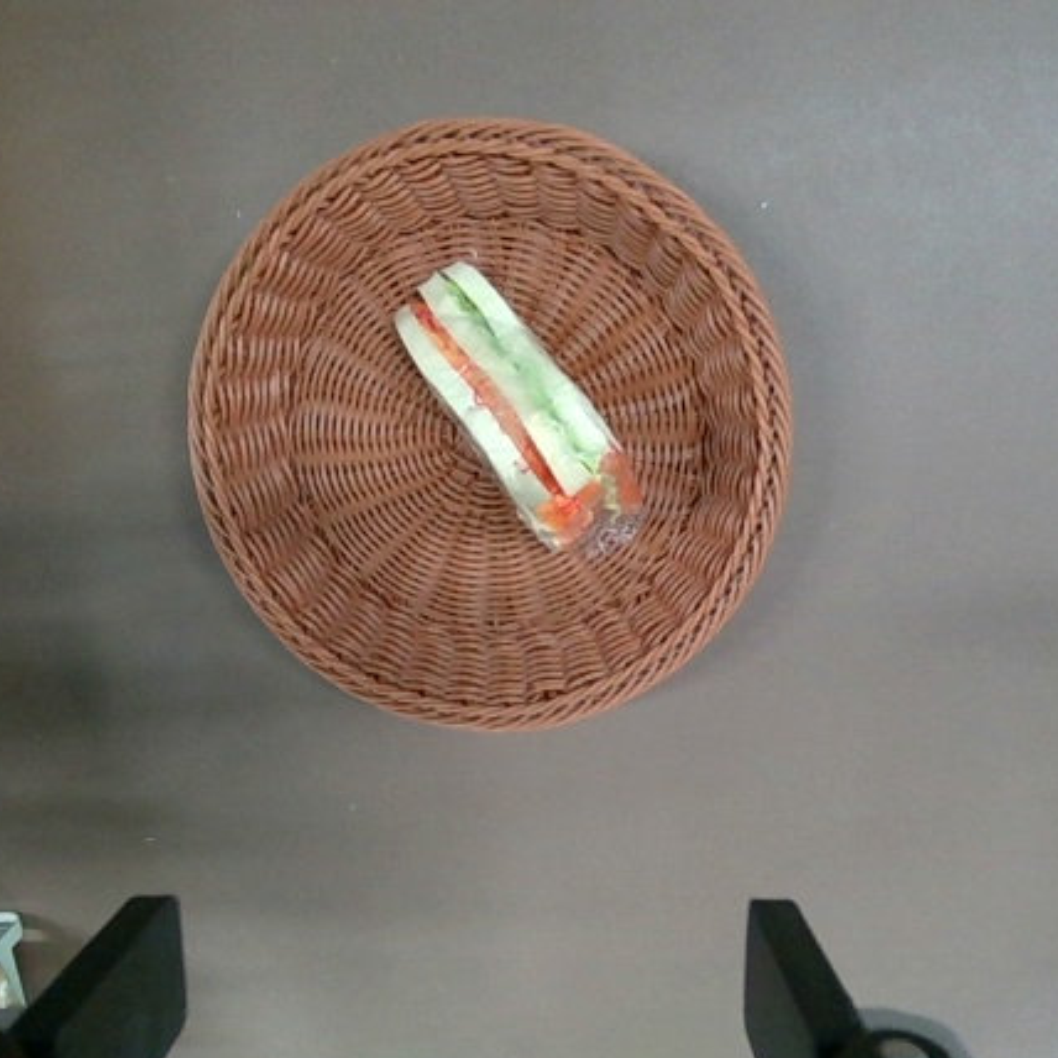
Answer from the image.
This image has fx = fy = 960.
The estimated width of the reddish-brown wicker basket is 29.3 cm.
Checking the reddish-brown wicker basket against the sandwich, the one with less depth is the sandwich.
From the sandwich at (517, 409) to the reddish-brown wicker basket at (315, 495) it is 15.9 cm.
